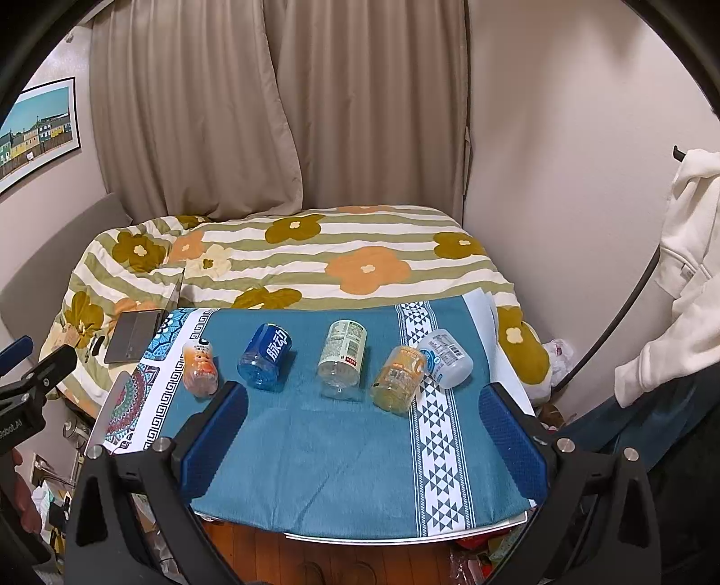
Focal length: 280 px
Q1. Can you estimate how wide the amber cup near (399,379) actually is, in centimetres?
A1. 5.7 centimetres

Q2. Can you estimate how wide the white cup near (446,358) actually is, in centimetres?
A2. 6.0 centimetres

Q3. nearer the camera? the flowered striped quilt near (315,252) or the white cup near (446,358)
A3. the white cup

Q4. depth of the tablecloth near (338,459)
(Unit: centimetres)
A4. 31.6 centimetres

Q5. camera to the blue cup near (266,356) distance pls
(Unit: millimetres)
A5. 380 millimetres

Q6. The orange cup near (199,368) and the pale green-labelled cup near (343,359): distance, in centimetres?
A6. 22.3 centimetres

